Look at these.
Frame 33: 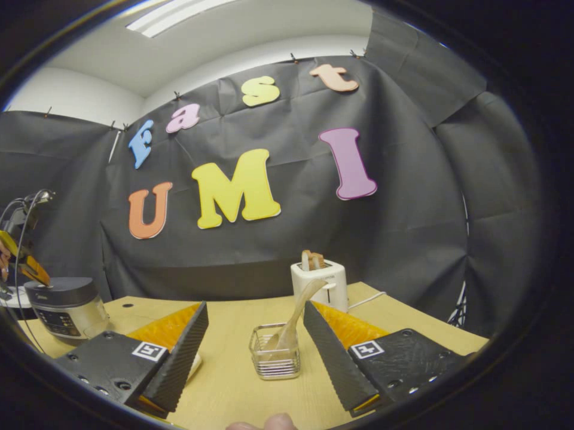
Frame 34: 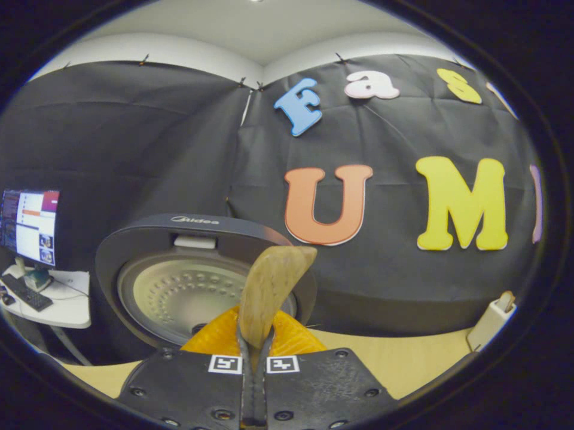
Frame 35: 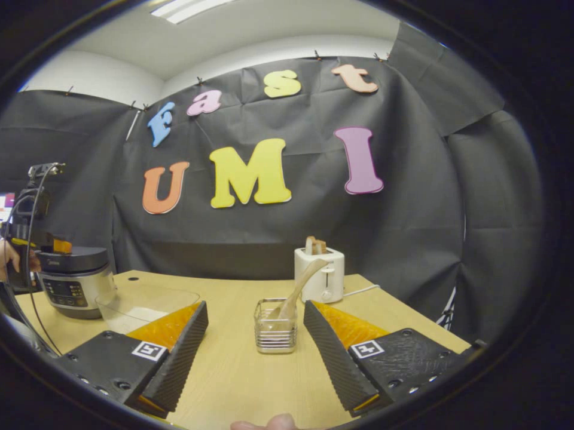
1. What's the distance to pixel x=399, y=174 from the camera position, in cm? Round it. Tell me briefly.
69 cm, roughly.
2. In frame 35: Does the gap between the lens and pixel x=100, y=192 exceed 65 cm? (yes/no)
yes
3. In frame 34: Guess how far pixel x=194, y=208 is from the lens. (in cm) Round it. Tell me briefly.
Approximately 83 cm.
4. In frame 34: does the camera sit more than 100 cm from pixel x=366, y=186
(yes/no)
no
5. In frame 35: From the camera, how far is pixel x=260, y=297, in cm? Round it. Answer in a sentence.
The depth is 59 cm.
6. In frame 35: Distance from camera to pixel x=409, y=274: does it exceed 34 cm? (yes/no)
yes
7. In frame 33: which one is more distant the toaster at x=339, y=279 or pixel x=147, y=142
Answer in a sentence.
Pixel x=147, y=142 is the farther one.
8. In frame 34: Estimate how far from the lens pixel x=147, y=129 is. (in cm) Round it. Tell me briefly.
About 73 cm.
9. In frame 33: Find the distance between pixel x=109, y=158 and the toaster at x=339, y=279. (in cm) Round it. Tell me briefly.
About 165 cm apart.
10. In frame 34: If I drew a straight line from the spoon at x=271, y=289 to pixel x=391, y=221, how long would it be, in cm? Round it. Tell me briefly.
Approximately 59 cm.
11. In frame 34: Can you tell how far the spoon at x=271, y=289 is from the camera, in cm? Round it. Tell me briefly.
Around 9 cm.
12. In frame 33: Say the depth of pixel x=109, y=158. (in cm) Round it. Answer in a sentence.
Its depth is about 95 cm.
